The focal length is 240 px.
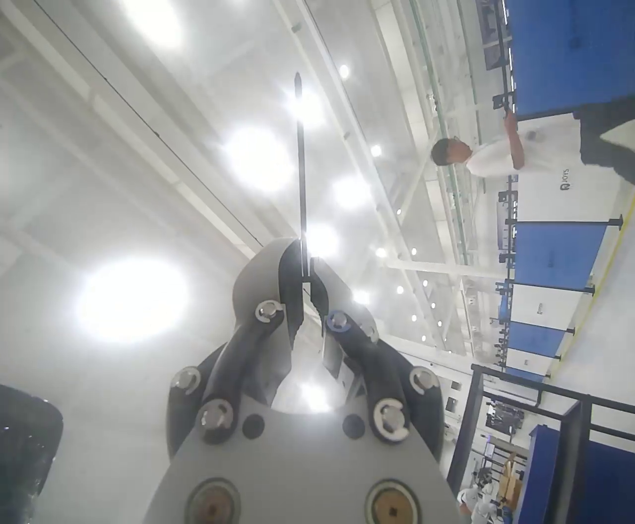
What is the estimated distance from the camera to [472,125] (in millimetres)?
4782

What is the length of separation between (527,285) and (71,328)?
7.02m

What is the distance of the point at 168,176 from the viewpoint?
441.1 centimetres

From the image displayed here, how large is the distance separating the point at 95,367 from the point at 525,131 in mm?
5860

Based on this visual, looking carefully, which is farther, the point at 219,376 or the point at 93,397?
the point at 93,397

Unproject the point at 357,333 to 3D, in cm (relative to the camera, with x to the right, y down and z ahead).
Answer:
(1.8, 2.6, 8.5)

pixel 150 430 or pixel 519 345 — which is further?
pixel 519 345

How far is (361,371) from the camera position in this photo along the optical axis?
0.07 metres

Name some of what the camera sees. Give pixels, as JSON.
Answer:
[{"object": "thin black zip tie", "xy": [301, 174]}]

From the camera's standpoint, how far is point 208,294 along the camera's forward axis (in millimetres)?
4390

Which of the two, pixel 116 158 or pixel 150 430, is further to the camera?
pixel 116 158

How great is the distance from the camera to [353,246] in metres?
5.44

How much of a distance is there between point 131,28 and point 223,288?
4.42 metres

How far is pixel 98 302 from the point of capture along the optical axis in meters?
3.30

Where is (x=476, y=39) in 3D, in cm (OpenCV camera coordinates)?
(300.3, -397.3, 385.4)

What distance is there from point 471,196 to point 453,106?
1953 mm

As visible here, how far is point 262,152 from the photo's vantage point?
4585 mm

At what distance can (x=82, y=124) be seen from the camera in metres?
3.60
